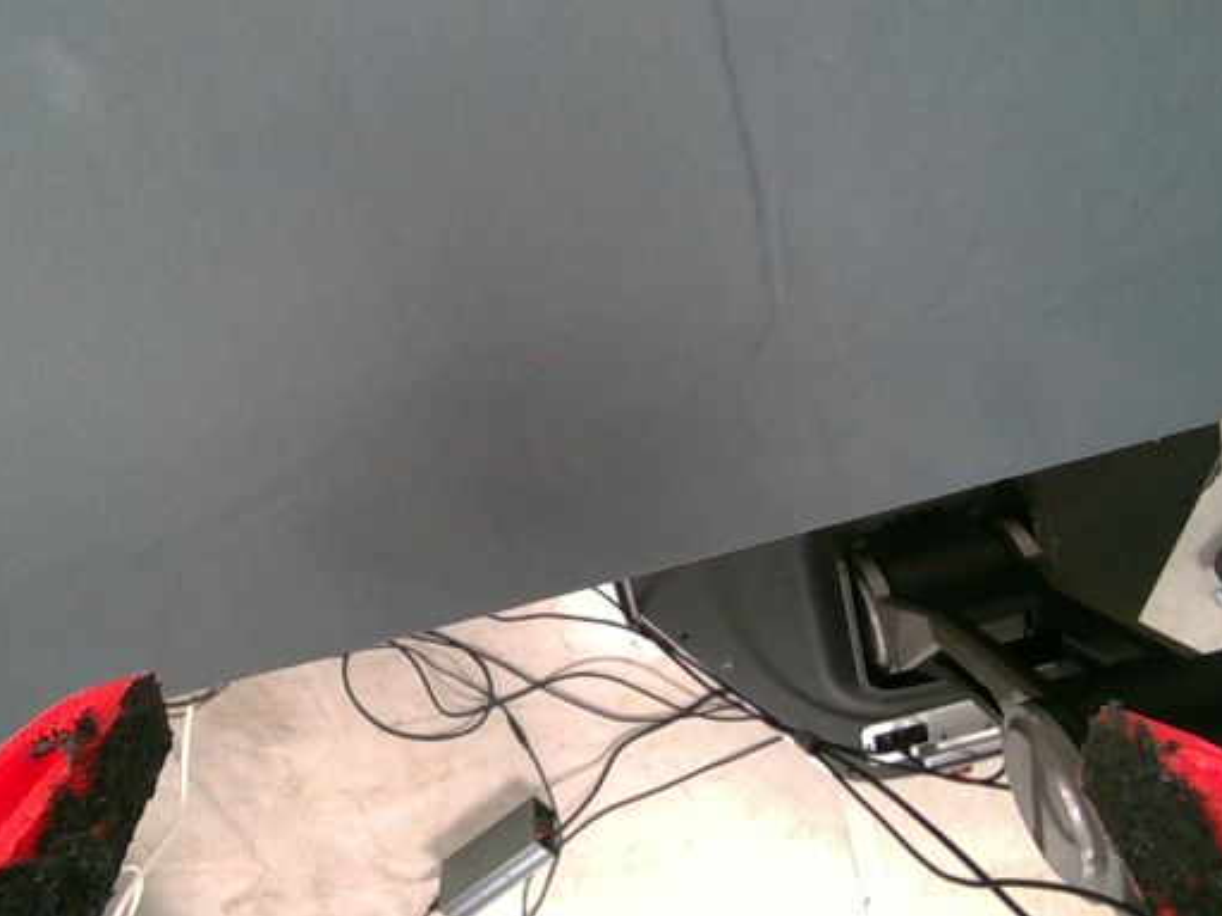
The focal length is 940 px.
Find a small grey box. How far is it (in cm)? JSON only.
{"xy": [517, 843], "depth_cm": 160.7}
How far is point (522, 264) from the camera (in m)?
0.276
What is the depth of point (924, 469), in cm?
31.0
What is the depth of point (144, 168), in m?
0.260
